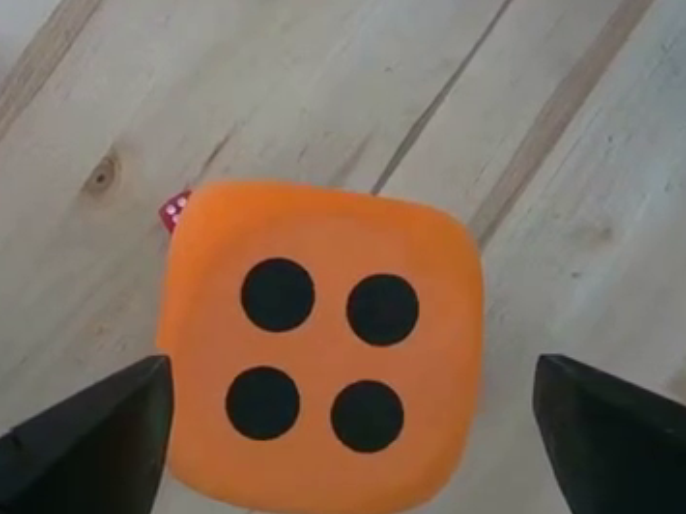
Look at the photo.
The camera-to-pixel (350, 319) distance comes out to 15 centimeters.
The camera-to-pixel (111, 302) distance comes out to 22 centimeters.
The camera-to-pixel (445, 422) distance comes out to 15 centimeters.
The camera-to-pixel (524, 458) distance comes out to 23 centimeters.
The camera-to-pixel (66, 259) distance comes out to 21 centimeters.
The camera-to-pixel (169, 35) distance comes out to 22 centimeters.
